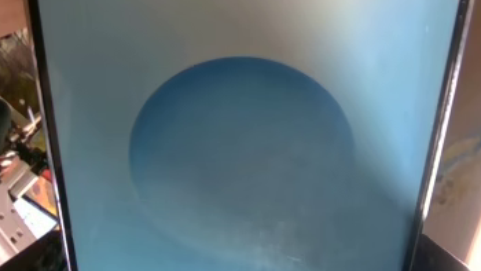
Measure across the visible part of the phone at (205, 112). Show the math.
Actual size ≈ 7.0 cm
Edges: (44, 112), (447, 112)
Size in pixels = 447 - 44 = 403 px
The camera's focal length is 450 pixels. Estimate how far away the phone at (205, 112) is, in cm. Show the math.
Depth = focal length × actual size / size in pixels = 450 × 7.0 / 403 = 7.8 cm
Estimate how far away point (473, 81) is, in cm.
88.3
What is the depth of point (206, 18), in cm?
7.2
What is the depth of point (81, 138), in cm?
7.9
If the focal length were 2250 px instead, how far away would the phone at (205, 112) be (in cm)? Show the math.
Depth = focal length × actual size / size in pixels = 2250 × 7.0 / 403 = 39.1 cm
